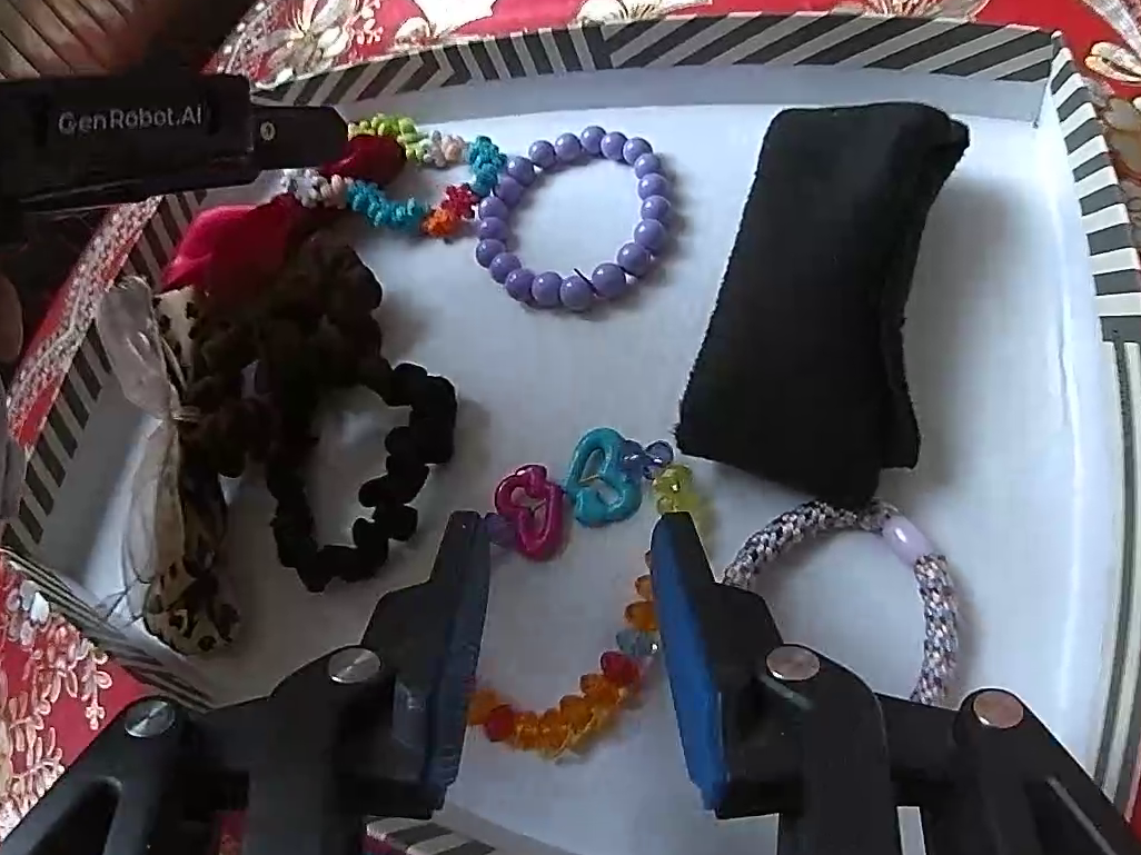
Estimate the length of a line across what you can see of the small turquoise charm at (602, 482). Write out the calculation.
Physical span ≈ 2.3 cm
Endpoints: (584, 434), (616, 520)
Span in pixels = sqrt((616 - 584)^2 + (520 - 434)^2) = 92 px
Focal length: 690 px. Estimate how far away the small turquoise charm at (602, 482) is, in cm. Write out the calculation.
Distance from the camera = focal length * physical span / span in pixels = 690 * 2.3 / 92 = 17.2 cm
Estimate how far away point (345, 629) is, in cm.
16.9
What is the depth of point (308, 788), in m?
0.057
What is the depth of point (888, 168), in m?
0.140
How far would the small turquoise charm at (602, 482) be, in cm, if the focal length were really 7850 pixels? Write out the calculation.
Distance from the camera = focal length * physical span / span in pixels = 7850 * 2.3 / 92 = 196.2 cm
